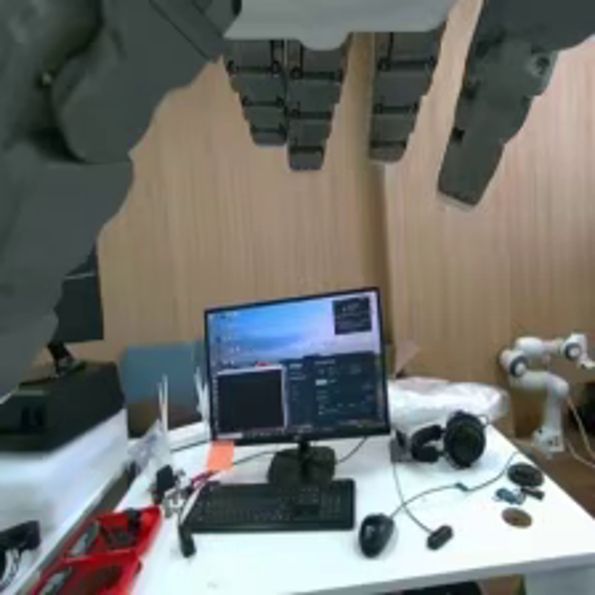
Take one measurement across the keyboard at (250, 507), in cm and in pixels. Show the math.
Real size ≈ 42.9 cm
Edge pixels: (192, 509), (354, 505)
Size in the image = √((354 - 192)² + (509 - 505)²) = 162 px
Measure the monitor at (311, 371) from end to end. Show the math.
Real size ≈ 53.0 cm
Edge pixels: (208, 379), (382, 366)
Size in the image = √((382 - 208)² + (379 - 366)²) = 174 px
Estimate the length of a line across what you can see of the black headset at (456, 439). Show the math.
Real size ≈ 20.0 cm
Edge pixels: (410, 439), (484, 439)
Size in the image = 484 - 410 = 74 px
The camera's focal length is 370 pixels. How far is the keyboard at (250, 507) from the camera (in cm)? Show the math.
Distance = focal length × real size / size in the image = 370 × 42.9 / 162 = 98.0 cm
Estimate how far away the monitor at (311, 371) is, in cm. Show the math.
Distance = focal length × real size / size in the image = 370 × 53.0 / 174 = 112.7 cm
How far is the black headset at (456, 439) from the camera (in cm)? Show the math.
Distance = focal length × real size / size in the image = 370 × 20.0 / 74 = 100.0 cm
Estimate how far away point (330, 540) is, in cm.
82.4
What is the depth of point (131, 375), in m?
2.57
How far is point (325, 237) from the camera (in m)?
2.79
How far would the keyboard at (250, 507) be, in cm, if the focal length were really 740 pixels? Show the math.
Distance = focal length × real size / size in the image = 740 × 42.9 / 162 = 196.0 cm
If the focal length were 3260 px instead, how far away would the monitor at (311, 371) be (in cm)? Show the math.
Distance = focal length × real size / size in the image = 3260 × 53.0 / 174 = 993.0 cm
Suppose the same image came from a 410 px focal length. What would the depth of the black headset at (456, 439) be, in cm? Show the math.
Distance = focal length × real size / size in the image = 410 × 20.0 / 74 = 110.8 cm
